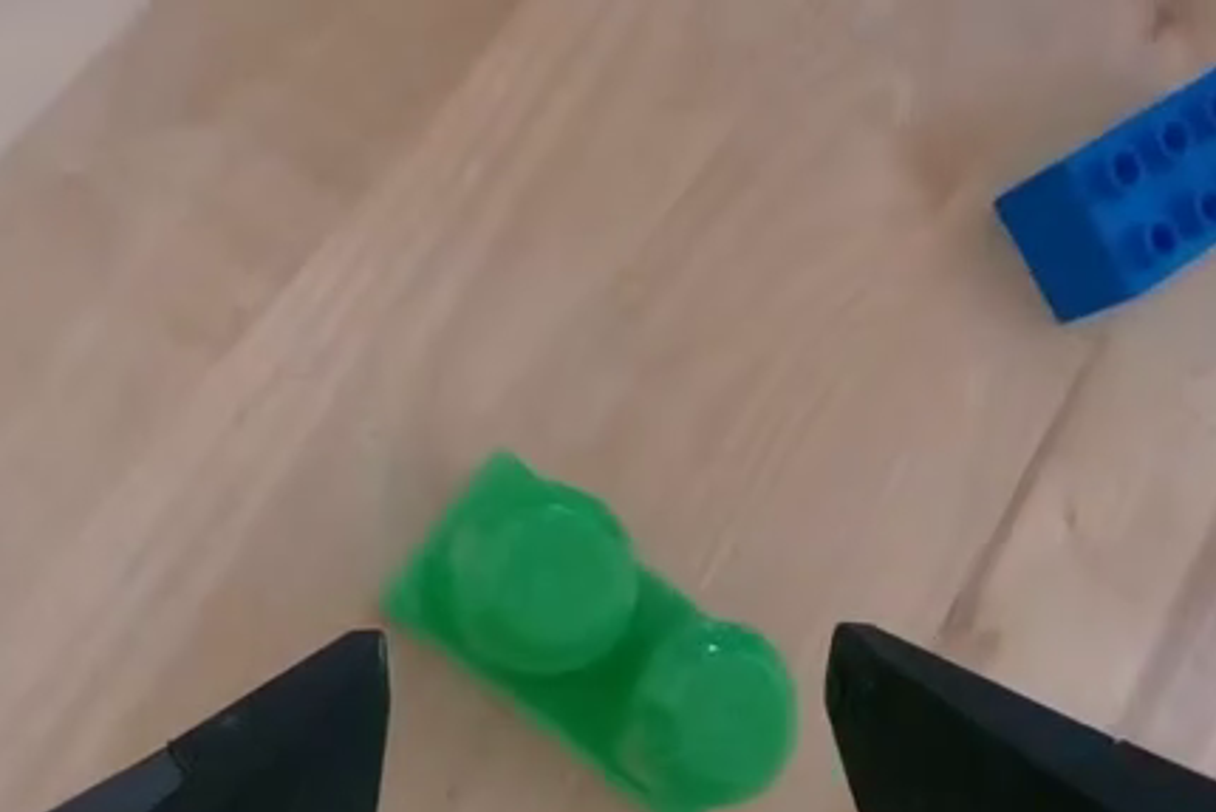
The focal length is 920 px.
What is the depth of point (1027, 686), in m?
0.187
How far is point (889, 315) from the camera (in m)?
0.187
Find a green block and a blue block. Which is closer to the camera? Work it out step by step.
Green block: at (649, 680), depth: about 13.0 cm
Blue block: at (1126, 210), depth: about 18.3 cm
Compare the depths: 13.0 < 18.3
Closer: green block
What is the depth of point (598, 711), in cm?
13.8
